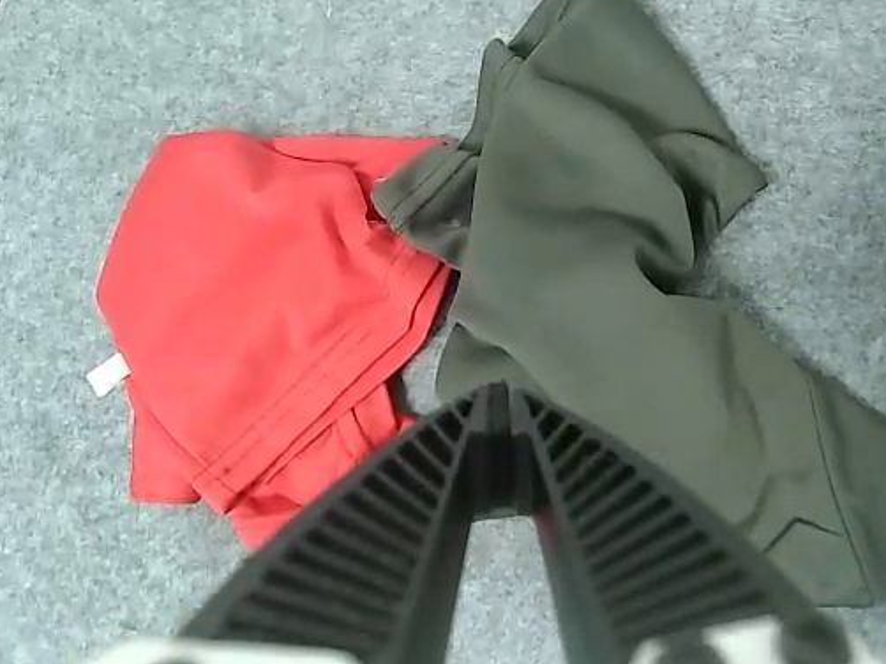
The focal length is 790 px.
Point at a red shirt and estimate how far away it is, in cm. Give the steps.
Position in the image: (258, 304)
Edges: (111, 335), (422, 346)
Size in pixels = √((422 − 111)² + (346 − 335)²) = 311 px
Real size ≈ 13.5 cm
Distance = focal length × real size / size in pixels = 790 × 13.5 / 311 = 34.3 cm
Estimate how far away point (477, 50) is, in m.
0.38
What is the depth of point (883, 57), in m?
0.34
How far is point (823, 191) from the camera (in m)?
0.33
